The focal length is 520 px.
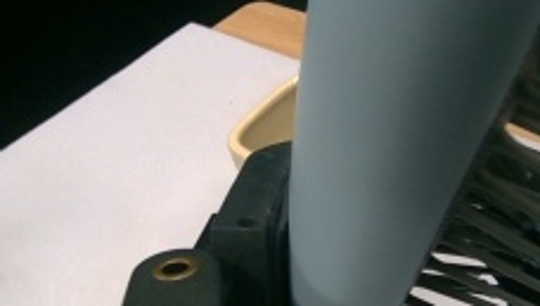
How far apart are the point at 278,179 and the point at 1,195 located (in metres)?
0.48

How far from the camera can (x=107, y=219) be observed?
442mm

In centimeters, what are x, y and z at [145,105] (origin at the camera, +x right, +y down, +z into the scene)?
(-12.2, -4.8, 55.0)

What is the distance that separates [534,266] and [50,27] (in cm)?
123.3

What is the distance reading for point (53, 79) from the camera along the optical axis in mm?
1210

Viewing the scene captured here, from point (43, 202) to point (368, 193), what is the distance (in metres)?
0.47

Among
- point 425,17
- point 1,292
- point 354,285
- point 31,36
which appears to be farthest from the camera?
point 31,36

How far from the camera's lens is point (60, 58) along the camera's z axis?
1207 mm

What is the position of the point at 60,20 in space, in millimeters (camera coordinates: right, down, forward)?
(-435, -280, 1183)

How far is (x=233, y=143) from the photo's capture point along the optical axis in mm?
296

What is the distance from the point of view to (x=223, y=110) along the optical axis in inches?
20.04

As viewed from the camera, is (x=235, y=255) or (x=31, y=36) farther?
(x=31, y=36)

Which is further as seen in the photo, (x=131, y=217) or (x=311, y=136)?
(x=131, y=217)

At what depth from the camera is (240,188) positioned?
89 millimetres

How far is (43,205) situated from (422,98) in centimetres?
47.6

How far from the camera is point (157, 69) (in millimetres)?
594

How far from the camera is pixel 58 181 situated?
0.49 meters

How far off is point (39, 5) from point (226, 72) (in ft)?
2.47

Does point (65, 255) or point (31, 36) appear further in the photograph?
point (31, 36)

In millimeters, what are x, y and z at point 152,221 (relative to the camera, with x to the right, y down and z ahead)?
(-90, 55, 425)

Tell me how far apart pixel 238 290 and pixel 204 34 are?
57.4 cm

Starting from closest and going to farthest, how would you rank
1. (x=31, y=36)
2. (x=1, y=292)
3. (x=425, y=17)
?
(x=425, y=17), (x=1, y=292), (x=31, y=36)

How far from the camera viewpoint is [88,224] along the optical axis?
44.5 cm
